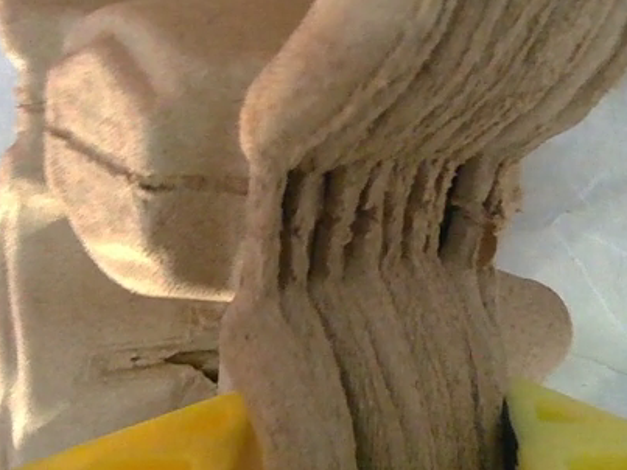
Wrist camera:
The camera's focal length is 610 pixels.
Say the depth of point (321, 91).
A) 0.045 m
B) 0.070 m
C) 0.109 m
B)
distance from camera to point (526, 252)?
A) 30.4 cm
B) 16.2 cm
B)
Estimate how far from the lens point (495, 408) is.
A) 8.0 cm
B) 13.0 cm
A)
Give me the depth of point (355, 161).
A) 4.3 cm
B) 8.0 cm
B)
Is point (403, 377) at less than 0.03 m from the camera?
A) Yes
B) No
B)
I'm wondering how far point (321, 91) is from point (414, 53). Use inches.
0.5 in
